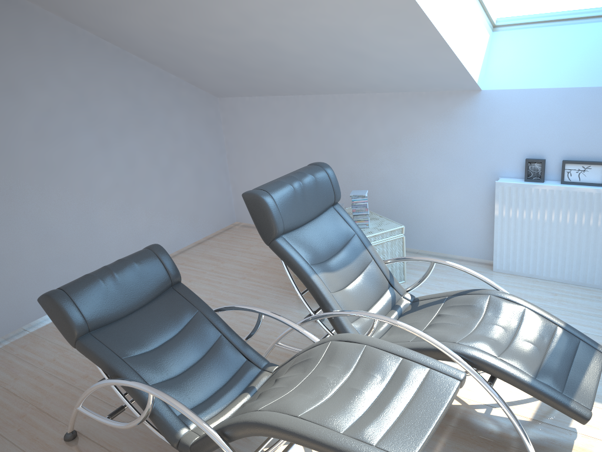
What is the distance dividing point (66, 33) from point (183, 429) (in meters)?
3.43

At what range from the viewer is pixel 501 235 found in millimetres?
4317

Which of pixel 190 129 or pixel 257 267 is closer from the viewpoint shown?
pixel 257 267

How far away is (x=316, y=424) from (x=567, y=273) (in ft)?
9.95

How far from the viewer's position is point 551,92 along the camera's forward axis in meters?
3.86

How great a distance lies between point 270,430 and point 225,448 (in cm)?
26

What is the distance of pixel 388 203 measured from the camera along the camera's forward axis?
16.3 ft

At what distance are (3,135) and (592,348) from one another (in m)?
4.21

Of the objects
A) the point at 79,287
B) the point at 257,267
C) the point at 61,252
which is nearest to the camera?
the point at 79,287

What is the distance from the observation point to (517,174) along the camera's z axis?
4197mm

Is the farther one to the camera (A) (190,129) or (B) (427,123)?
(A) (190,129)

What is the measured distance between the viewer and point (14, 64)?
157 inches

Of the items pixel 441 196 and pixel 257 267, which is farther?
pixel 257 267

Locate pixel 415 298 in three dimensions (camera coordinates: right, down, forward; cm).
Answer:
(73, 46, 333)

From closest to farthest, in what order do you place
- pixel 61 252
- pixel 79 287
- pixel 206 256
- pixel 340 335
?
1. pixel 340 335
2. pixel 79 287
3. pixel 61 252
4. pixel 206 256

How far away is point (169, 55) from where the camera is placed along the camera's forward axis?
4657 mm

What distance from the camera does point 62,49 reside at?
4.28 m

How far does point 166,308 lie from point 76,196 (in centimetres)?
210

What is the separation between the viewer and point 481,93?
415 centimetres

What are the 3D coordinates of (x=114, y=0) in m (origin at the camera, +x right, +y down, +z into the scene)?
(-1.33, -1.61, 3.72)

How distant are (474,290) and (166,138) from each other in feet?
11.4

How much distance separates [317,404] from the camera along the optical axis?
2.04 m

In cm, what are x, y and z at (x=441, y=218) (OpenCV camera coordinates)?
(127, -7, 471)
